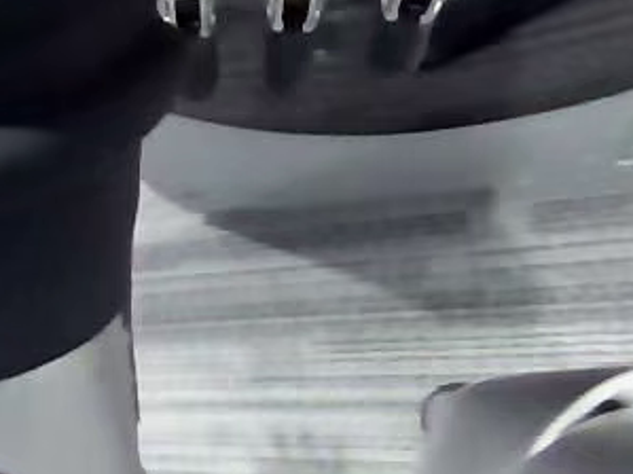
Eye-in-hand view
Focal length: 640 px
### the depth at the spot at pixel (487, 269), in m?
0.609 m

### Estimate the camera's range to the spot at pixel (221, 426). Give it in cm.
62.2 cm

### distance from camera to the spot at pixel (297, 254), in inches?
25.6 in

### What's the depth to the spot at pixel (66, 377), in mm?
91 mm

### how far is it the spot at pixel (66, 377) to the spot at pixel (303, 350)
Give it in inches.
21.3 in

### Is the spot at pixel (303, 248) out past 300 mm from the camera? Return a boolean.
True

